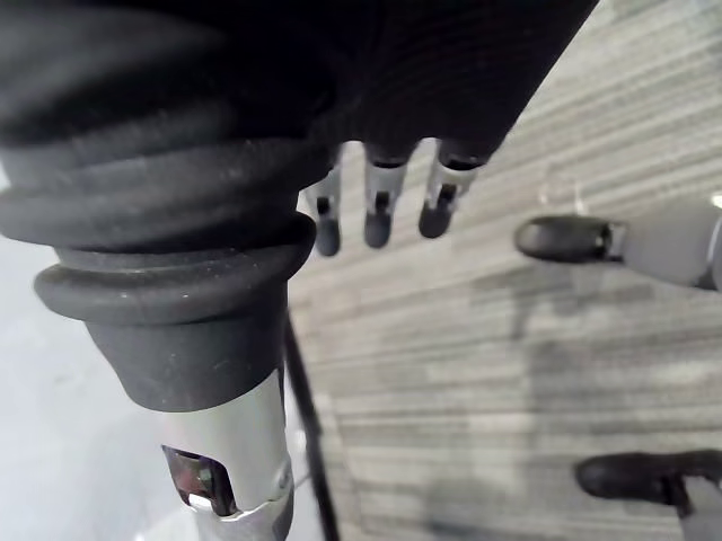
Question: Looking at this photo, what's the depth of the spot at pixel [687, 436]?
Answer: Somewhere near 0.458 m.

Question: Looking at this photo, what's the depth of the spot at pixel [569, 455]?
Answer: Somewhere near 0.536 m.

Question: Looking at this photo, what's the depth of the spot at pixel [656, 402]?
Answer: Somewhere near 0.473 m.

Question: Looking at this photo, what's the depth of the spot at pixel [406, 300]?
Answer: Somewhere near 0.642 m.

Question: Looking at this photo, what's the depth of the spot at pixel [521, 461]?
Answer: Somewhere near 0.573 m.

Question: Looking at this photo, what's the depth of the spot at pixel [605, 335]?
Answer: Somewhere near 0.494 m.

